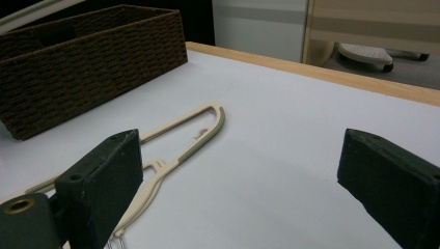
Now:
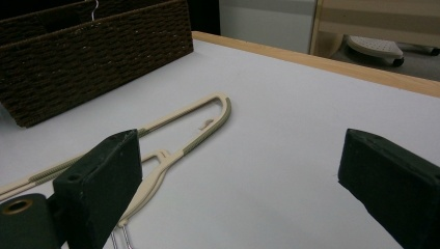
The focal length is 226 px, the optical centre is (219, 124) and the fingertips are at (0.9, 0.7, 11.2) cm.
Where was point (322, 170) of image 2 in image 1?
[317, 175]
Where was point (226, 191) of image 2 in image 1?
[222, 198]
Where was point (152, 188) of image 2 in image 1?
[147, 197]
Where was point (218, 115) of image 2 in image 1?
[212, 124]
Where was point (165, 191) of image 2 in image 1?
[161, 200]
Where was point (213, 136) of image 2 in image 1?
[207, 145]
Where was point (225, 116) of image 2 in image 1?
[219, 125]
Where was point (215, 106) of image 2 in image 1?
[209, 115]
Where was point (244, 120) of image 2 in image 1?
[238, 129]
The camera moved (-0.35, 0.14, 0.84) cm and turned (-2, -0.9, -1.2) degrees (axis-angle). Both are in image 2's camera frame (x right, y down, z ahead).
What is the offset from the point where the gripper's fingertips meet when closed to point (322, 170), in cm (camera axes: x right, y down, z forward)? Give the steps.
Match in image 1: (317, 175)
Lens distortion: small
Without the rotation = (317, 175) rotated by (2, 0.9, 1.2) degrees = (319, 169)
Shift in x = 319 − 322 = -3 px, too small to triangulate
Depth ≈ 24.8 cm
Right of the camera = (x − centre x) × depth / focal length = (322 − 219) × 24.8 / 226 = 11.3 cm
Down from the camera = (y − centre y) × depth / focal length = (170 − 124) × 24.8 / 226 = 5.0 cm
From the fingertips = (right, down, depth) − fingertips = (11.3, 5.0, 24.8) − (0.9, 0.7, 11.2) = (10.4, 4.3, 13.6) cm
Would closing now pinch that exact spot? no
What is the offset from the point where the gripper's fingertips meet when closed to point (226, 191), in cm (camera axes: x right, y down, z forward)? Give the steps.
Match in image 1: (222, 198)
Lens distortion: small
Without the rotation = (222, 198) rotated by (2, 0.9, 1.2) degrees = (224, 189)
Shift in x = 224 − 226 = -2 px, too small to triangulate
Depth ≈ 24.0 cm
Right of the camera = (x − centre x) × depth / focal length = (226 − 219) × 24.0 / 226 = 0.7 cm
Down from the camera = (y − centre y) × depth / focal length = (191 − 124) × 24.0 / 226 = 7.1 cm
From the fingertips = (right, down, depth) − fingertips = (0.7, 7.1, 24.0) − (0.9, 0.7, 11.2) = (-0.2, 6.4, 12.8) cm
Would closing now pinch that exact spot? no
